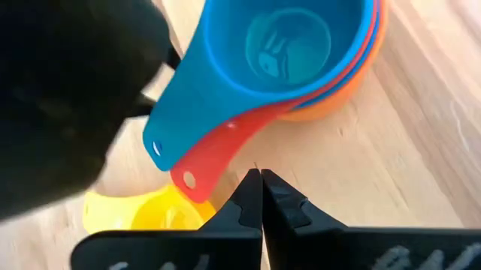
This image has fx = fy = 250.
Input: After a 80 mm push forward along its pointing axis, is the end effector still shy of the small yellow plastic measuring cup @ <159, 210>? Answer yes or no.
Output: No
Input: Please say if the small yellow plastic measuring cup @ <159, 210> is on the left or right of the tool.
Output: Left
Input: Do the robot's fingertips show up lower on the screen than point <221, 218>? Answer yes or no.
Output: No
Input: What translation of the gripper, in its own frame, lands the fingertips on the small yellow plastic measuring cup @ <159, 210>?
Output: 67 mm left, 55 mm down, 48 mm forward
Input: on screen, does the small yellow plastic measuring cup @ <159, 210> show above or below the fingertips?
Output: Below
